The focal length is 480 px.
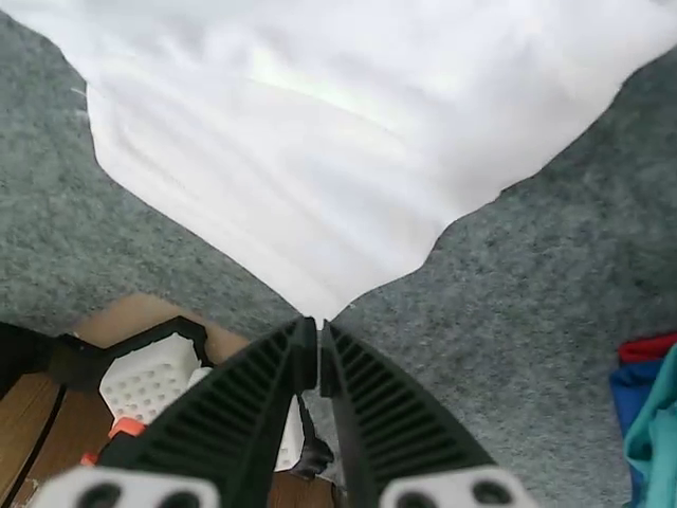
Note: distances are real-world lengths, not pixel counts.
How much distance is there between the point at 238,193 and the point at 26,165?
0.08 m

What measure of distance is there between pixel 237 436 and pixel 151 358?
0.15 m

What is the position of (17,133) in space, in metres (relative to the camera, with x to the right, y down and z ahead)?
(-0.122, -0.044, 0.175)

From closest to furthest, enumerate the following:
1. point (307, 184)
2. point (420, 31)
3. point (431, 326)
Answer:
point (420, 31) → point (307, 184) → point (431, 326)

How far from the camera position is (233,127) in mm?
161

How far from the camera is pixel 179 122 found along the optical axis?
163 millimetres

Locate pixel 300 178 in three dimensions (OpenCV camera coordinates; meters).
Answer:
(-0.017, -0.027, 0.168)

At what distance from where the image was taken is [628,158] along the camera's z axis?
0.15 meters

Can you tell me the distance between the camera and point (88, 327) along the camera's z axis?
0.24 metres

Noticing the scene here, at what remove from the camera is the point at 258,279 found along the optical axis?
0.654ft

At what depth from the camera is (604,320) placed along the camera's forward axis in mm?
185

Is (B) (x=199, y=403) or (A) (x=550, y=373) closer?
(B) (x=199, y=403)

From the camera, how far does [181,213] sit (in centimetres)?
18.5

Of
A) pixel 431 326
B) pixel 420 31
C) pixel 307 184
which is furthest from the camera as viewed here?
pixel 431 326

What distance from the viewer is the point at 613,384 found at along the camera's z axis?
0.18 meters

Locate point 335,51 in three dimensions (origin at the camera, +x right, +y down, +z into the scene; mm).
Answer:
(-4, -60, 141)

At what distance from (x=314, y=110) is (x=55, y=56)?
3.43 inches

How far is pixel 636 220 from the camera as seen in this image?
15.9 cm

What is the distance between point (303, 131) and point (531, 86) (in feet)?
0.23

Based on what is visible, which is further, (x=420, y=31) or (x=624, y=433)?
(x=624, y=433)

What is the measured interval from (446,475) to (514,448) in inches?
7.21

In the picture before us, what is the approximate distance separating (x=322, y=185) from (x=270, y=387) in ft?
0.28

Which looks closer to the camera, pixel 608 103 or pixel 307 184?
pixel 608 103
